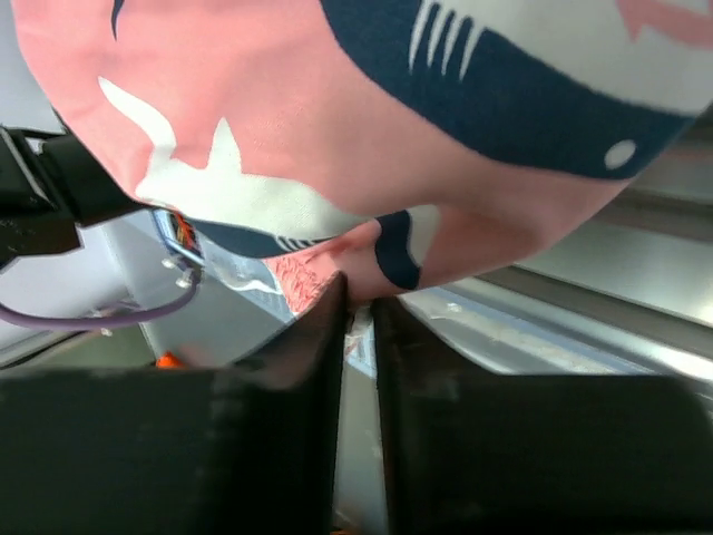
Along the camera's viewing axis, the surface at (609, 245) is 12.7 centimetres out.
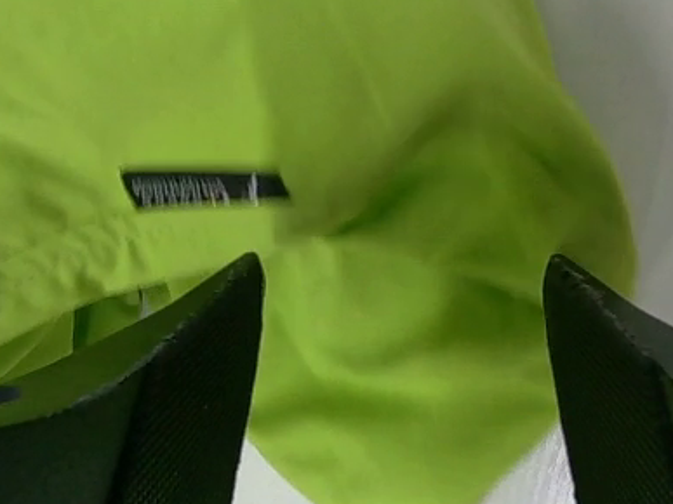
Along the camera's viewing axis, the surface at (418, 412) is 21.0 centimetres out.
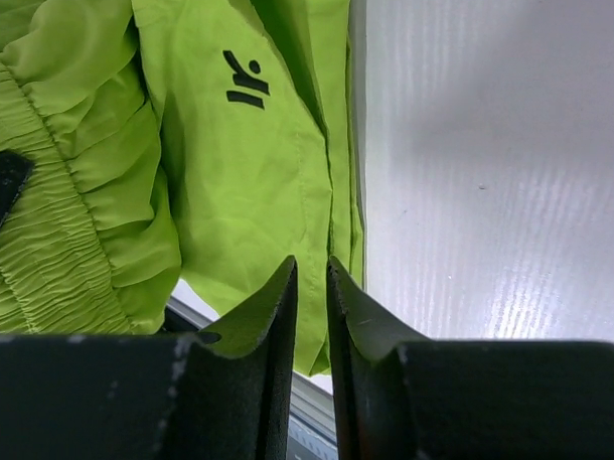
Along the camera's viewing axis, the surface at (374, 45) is 16.2 centimetres out.
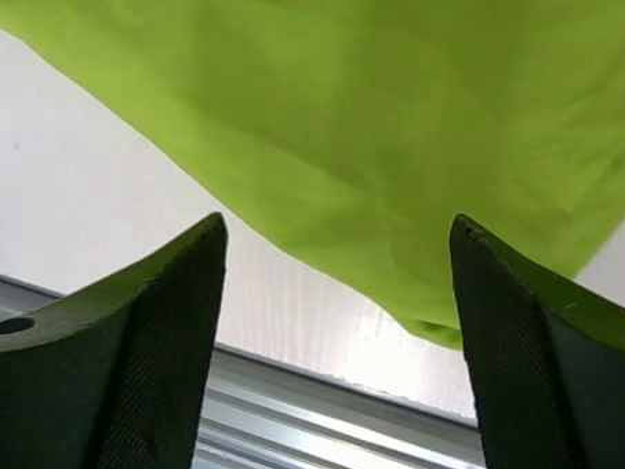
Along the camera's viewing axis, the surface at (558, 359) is 7.9 centimetres out.
